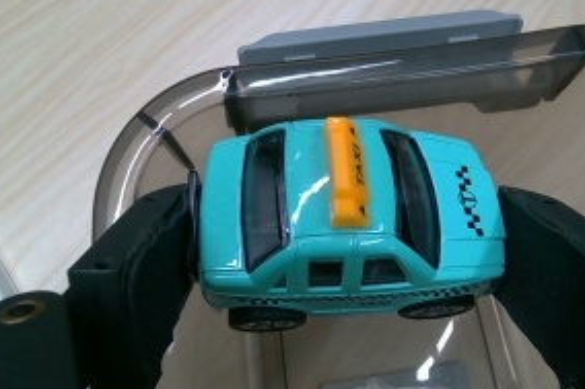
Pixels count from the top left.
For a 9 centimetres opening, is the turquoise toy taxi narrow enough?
Yes
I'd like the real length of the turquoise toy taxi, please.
5.9 centimetres
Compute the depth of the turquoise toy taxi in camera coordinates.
7.7 centimetres
